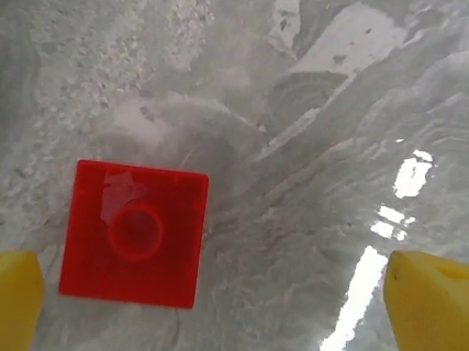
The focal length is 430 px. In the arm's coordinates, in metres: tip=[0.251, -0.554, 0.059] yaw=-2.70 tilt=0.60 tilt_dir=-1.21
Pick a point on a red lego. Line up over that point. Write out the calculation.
Red lego: at (136, 217)
Where the gripper would land: (207, 251)
Offset right in the image ≈ -0.018 m
Offset up in the image ≈ 0.012 m
Image right, in the arm's axes = (cos(yaw), sin(yaw)) = (cos(-2.70), sin(-2.70)) = (-0.904, -0.427)
Image up, in the arm's axes = (-sin(yaw), cos(yaw)) = (0.427, -0.904)
Move = offset right × image right + offset up × image up = -0.018 × (-0.904, -0.427) + 0.012 × (0.427, -0.904) = (0.021, -0.003) m
Target = tip + move = (0.251, -0.554) + (0.021, -0.003) = (0.272, -0.557) m
Length of the move = √(0.021² + (-0.003)²) = 0.021 m
Lined up before the move (within 0.02 m)? 0.021 ≥ 0.02, so no
